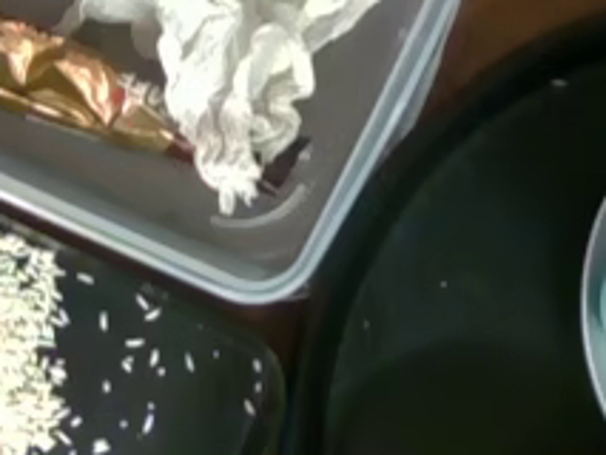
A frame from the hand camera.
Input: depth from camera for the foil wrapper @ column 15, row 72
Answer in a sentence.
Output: The distance from the camera to the foil wrapper @ column 15, row 72 comes out to 13.9 inches.
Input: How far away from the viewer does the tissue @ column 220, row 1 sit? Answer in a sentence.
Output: From the viewpoint of this photo, the tissue @ column 220, row 1 is 13.0 inches away.
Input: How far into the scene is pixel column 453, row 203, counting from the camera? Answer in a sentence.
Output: The distance from the camera to pixel column 453, row 203 is 14.4 inches.
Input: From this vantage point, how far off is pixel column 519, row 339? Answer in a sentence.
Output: Pixel column 519, row 339 appears at a camera distance of 14.2 inches.
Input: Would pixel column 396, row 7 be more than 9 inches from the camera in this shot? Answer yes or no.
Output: Yes
